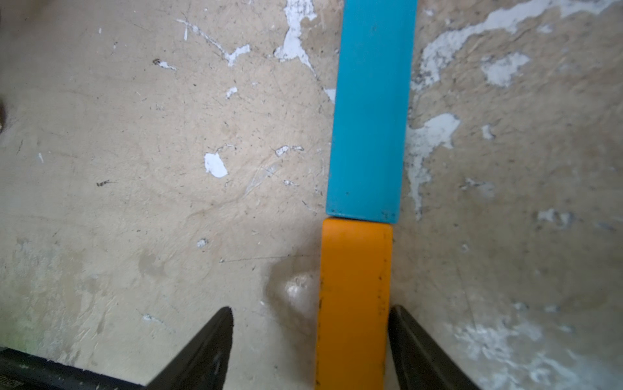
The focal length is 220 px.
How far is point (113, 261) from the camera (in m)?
0.15
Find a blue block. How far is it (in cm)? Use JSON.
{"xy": [379, 23], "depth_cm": 8.9}
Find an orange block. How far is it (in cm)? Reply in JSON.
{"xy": [353, 306], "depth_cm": 8.9}
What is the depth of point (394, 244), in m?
0.10
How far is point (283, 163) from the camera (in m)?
0.12
